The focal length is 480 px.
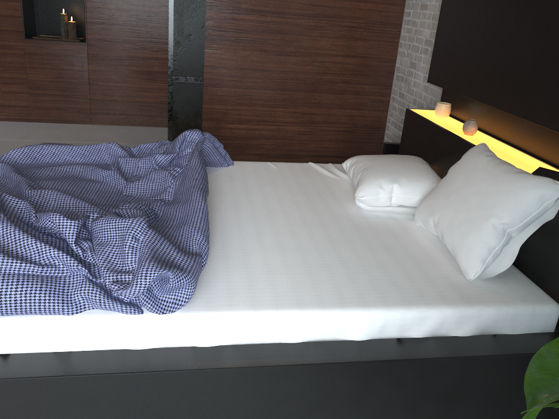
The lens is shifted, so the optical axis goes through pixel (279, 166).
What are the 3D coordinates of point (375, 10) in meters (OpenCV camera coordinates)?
(0.73, -1.20, 3.68)

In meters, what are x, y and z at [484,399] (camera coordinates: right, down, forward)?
(0.67, 0.76, 1.58)

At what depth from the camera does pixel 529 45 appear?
205cm

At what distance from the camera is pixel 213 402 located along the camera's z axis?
4.60 ft

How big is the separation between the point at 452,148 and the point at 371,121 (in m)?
1.58

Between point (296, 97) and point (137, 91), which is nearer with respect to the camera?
point (296, 97)

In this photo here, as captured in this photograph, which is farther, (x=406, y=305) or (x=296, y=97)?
(x=296, y=97)

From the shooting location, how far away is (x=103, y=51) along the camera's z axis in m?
4.63

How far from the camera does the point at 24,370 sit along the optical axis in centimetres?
130

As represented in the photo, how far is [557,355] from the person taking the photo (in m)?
0.89

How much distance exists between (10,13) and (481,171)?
14.2 ft

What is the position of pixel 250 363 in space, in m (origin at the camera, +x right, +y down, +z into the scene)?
(-0.08, 0.57, 1.39)

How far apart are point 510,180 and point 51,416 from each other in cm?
165

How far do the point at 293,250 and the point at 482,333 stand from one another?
71cm

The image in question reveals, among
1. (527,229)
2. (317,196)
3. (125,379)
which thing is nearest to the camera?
(125,379)

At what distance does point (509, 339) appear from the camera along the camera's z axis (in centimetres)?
160

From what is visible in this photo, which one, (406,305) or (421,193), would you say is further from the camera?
(421,193)

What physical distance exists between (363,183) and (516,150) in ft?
2.36

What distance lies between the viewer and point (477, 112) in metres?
2.61

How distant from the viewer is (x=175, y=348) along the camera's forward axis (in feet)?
4.69

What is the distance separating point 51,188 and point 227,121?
1954 mm

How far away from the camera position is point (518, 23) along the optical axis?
2.12 metres

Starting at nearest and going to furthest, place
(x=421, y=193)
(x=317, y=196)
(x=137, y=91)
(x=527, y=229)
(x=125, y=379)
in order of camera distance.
(x=125, y=379) < (x=527, y=229) < (x=421, y=193) < (x=317, y=196) < (x=137, y=91)
